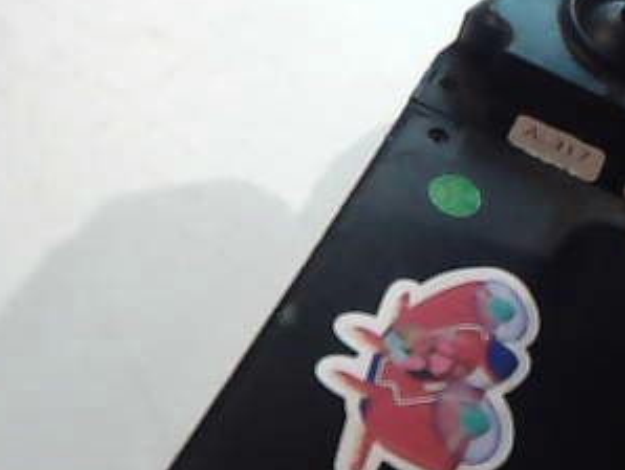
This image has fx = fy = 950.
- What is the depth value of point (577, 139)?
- Its depth is about 19.2 centimeters.
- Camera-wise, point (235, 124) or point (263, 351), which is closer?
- Point (263, 351) is nearer.
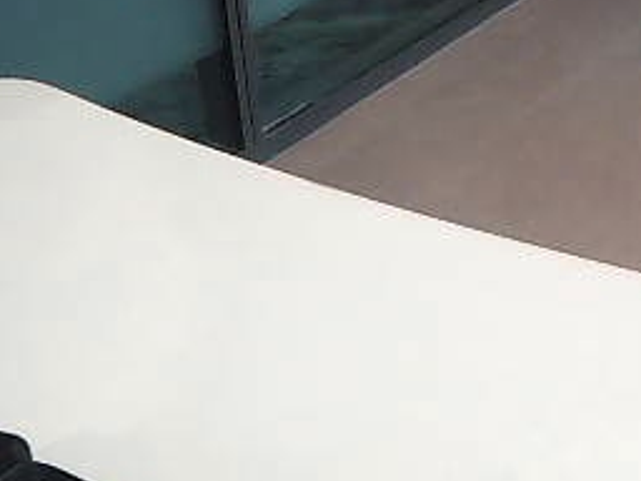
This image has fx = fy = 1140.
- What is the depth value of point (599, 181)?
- Its depth is about 203.0 centimeters.
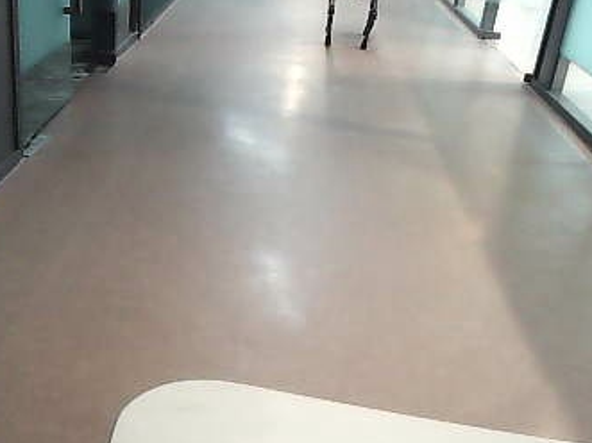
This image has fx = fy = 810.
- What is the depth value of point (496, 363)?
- Its depth is about 193.6 centimeters.
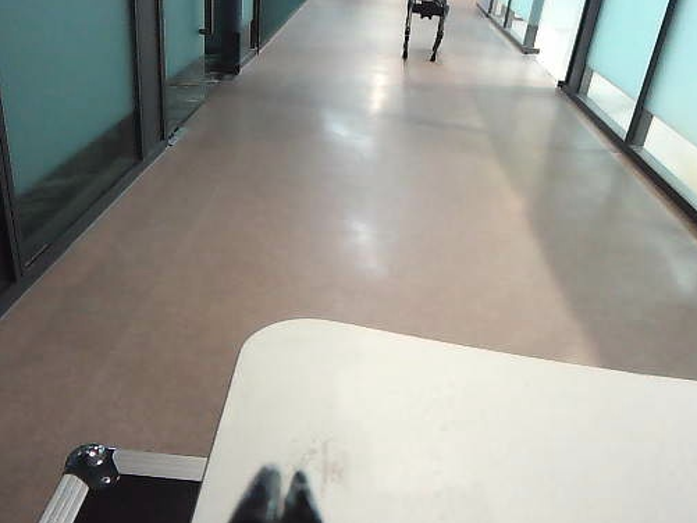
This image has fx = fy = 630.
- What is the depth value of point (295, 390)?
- Its depth is about 37.1 centimeters.
